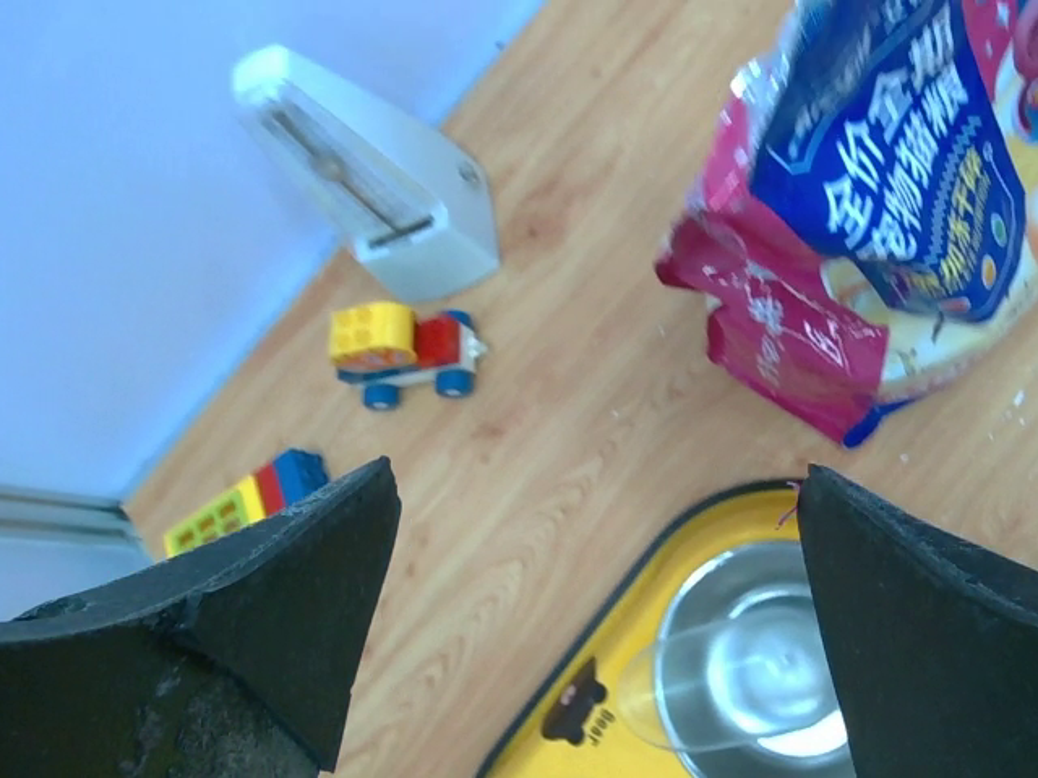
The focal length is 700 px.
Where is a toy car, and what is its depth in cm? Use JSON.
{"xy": [391, 352], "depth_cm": 47.1}
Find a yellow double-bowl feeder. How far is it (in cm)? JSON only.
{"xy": [688, 689], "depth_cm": 36.8}
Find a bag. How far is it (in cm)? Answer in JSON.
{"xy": [931, 133], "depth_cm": 24.2}
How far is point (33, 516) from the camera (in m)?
0.583
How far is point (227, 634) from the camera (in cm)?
8.2
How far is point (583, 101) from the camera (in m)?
0.562
